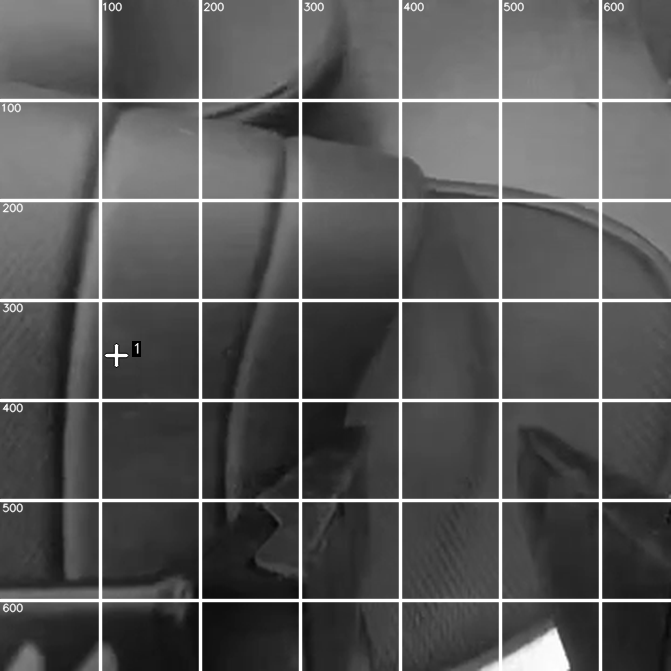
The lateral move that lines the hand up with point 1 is 46 mm left.
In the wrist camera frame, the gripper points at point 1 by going up.
